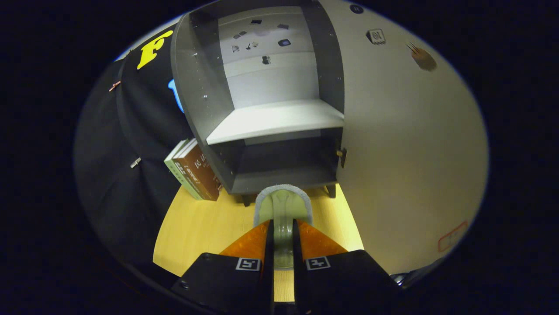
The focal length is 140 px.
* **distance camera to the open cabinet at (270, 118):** 36.5 cm
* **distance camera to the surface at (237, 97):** 48.7 cm
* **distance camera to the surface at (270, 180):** 43.4 cm
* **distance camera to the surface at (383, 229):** 18.0 cm
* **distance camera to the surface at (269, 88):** 47.1 cm
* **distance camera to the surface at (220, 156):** 38.7 cm
